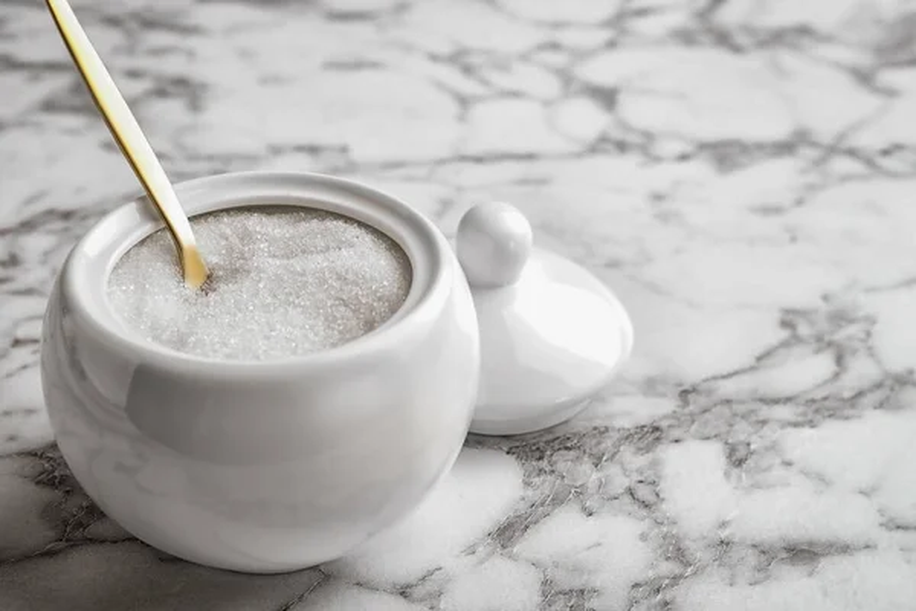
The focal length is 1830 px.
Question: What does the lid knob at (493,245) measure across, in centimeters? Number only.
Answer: 1.9

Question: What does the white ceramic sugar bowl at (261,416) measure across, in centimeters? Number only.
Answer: 8.8

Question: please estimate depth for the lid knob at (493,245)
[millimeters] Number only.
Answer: 456

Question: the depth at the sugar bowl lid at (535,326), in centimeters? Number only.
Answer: 46.2

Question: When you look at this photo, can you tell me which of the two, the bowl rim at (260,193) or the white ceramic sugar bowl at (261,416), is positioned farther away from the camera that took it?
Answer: bowl rim

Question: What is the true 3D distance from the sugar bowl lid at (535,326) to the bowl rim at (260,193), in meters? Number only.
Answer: 0.082

